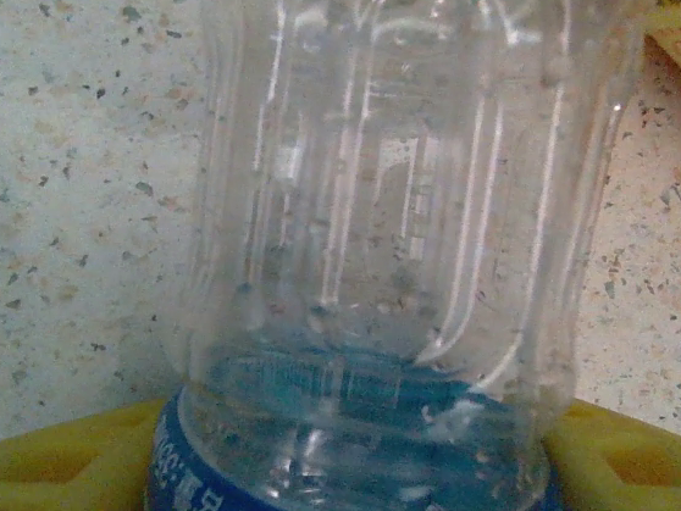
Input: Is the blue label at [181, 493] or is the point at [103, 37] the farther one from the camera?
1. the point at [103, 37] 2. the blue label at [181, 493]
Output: 1
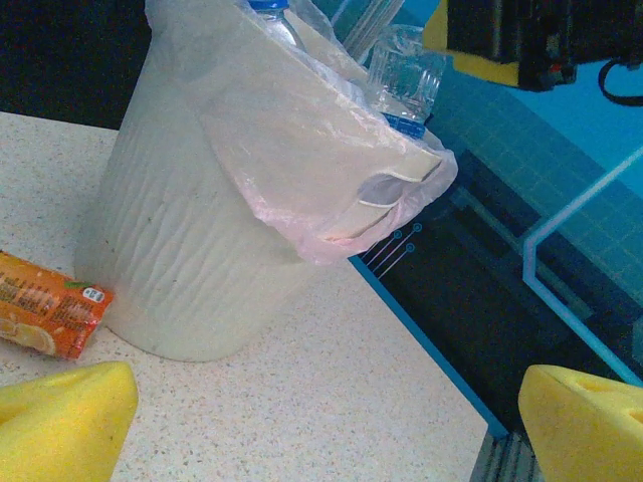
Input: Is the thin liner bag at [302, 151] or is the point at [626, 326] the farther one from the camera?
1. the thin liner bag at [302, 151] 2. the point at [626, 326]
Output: 2
